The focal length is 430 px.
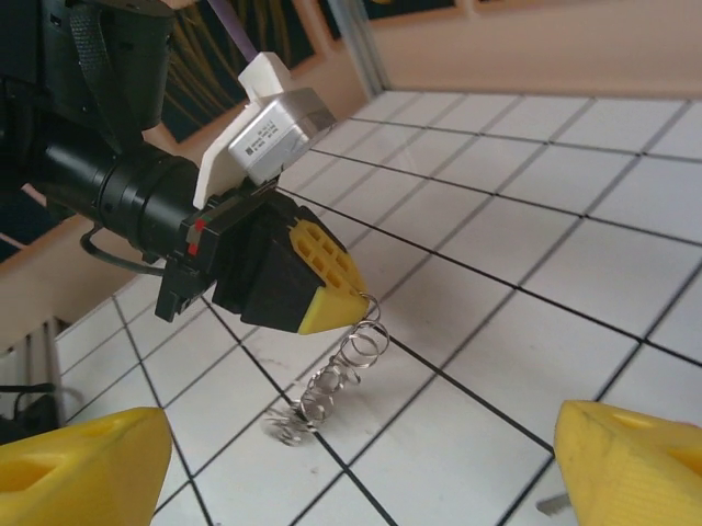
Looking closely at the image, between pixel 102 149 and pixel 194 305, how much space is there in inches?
13.45

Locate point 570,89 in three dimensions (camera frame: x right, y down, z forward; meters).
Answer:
(0.302, -0.244, 0.589)

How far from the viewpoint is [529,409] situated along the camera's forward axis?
0.289 meters

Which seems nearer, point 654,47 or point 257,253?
point 257,253

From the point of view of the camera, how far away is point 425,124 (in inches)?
25.94

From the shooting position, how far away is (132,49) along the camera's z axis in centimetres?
20.4

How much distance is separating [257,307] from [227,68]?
624mm

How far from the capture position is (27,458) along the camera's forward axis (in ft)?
0.233

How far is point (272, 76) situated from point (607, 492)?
204 millimetres

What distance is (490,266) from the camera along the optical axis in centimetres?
39.6

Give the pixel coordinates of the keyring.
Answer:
(338, 381)

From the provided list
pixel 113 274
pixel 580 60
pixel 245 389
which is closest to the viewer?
pixel 245 389

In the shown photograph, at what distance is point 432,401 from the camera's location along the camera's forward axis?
0.322 m

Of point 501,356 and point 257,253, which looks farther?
point 501,356

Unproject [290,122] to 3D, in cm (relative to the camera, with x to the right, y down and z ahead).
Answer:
(-2.6, -6.3, 18.8)

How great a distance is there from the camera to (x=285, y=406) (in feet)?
1.229

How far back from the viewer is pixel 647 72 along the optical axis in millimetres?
504

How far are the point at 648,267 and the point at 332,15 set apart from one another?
71.4 centimetres
